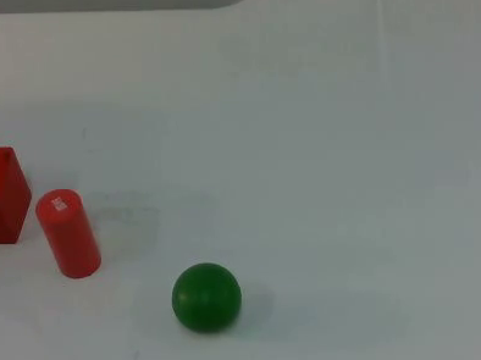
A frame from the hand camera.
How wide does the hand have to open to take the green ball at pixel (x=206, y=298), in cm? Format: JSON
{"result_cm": 4}
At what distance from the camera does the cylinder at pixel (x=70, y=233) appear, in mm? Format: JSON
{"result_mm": 471}
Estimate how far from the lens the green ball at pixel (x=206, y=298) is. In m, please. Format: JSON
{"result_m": 0.45}
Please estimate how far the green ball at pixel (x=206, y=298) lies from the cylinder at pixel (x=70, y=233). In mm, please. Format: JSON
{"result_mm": 99}
